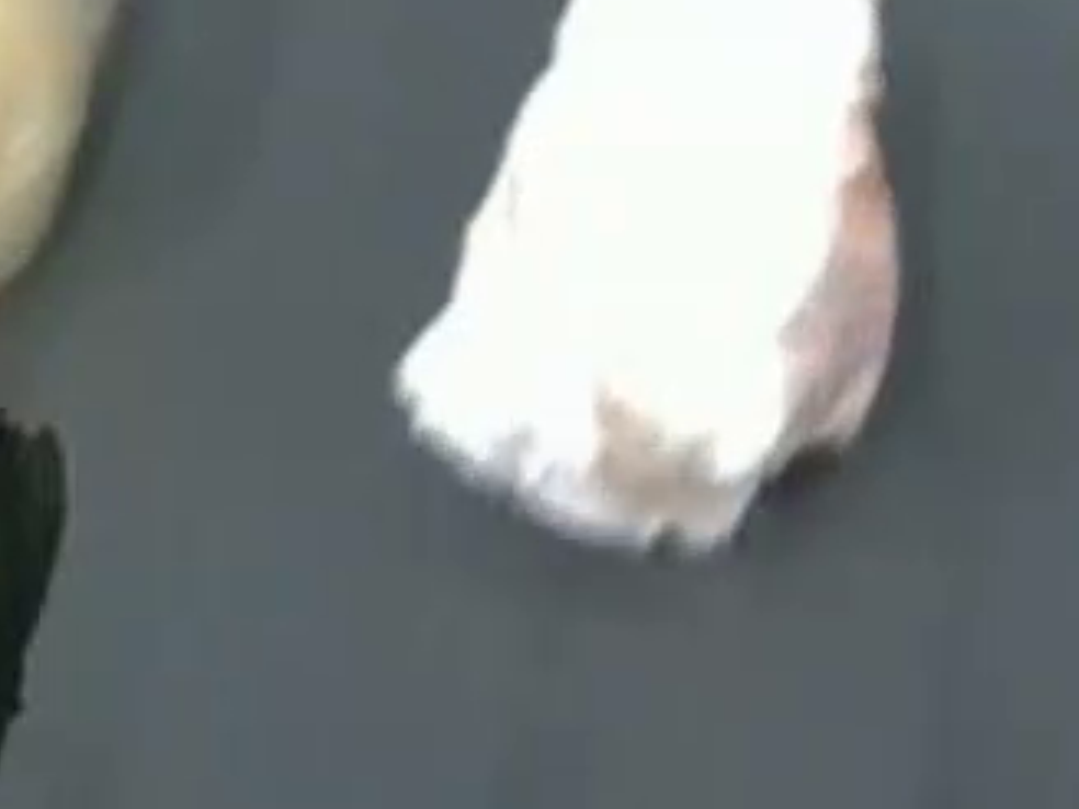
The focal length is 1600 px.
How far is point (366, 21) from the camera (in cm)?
26.5
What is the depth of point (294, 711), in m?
0.203
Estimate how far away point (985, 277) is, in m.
0.249
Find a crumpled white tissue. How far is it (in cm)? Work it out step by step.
Position in the image: (676, 212)
Opposite edges: (521, 111), (900, 280)
Size in pixels = √((900 - 521)² + (280 - 111)²) = 415 px
True size ≈ 5.4 cm
Distance = focal length × true size / size in pixels = 1600 × 5.4 / 415 = 20.8 cm
